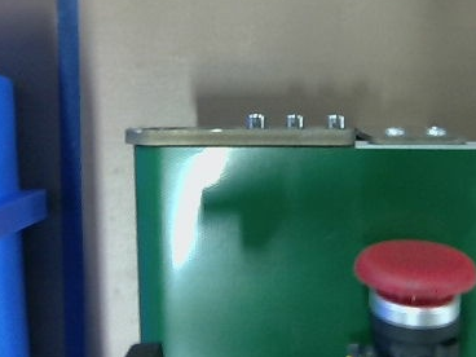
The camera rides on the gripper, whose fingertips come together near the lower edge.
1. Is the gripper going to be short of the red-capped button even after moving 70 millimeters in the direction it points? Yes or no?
No
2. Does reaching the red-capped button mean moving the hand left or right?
Right
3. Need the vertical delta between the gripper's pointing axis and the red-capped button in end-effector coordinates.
6 millimeters up
